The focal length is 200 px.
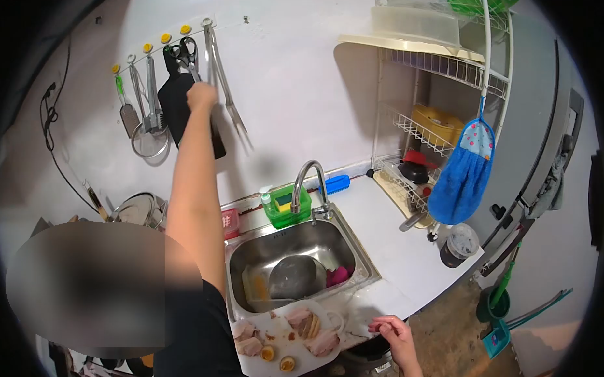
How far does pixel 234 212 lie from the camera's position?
2.367ft

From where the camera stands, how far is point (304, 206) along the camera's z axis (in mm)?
705

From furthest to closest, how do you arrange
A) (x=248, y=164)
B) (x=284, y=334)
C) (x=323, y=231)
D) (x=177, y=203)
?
(x=323, y=231), (x=248, y=164), (x=284, y=334), (x=177, y=203)

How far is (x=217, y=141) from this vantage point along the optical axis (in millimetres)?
486

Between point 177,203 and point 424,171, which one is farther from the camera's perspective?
point 424,171

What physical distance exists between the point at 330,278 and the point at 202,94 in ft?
2.296

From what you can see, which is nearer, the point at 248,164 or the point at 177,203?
the point at 177,203

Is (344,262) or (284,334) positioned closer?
(284,334)

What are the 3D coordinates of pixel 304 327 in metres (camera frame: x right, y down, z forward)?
(0.007, 0.354, 0.419)

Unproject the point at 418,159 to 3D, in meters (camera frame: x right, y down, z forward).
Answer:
(0.519, -0.136, 0.775)

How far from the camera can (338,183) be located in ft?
2.632

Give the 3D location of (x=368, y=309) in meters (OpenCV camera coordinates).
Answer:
(0.182, 0.325, 0.444)

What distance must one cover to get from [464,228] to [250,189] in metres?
0.752

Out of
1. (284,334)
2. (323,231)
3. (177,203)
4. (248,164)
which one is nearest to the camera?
(177,203)

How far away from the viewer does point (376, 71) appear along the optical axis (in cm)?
57.1

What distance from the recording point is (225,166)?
2.088 feet

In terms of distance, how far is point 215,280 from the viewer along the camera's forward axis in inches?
6.84

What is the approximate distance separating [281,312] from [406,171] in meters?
0.684

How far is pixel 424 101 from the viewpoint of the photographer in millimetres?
652

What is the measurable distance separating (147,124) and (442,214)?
87.1cm

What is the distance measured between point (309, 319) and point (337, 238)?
0.334 meters

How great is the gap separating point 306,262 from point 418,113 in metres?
0.638

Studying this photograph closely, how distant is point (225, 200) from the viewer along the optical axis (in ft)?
2.351
